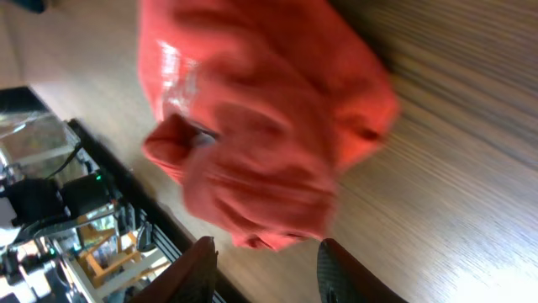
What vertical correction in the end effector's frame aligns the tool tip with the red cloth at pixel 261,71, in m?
It's 0.05 m up in the gripper's frame.
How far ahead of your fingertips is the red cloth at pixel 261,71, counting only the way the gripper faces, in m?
It's 0.08 m.
